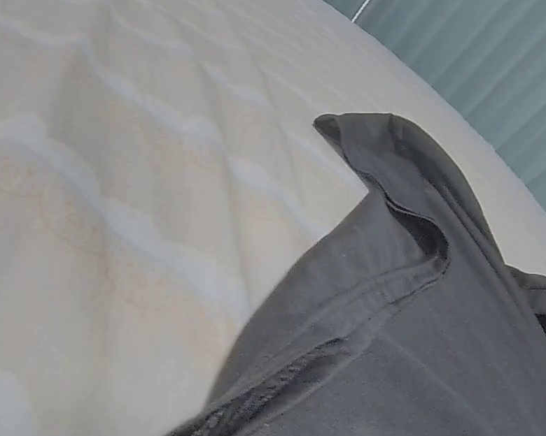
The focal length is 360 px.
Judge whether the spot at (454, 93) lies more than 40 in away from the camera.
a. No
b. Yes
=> b
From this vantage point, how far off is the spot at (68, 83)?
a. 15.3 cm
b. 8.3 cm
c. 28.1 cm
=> a
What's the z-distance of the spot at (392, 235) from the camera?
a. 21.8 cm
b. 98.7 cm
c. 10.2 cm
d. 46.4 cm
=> a
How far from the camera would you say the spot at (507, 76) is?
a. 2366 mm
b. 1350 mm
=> b
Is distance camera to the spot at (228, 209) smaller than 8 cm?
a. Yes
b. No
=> b
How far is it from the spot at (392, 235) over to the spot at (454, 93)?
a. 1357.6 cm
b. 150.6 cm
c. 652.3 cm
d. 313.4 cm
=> b
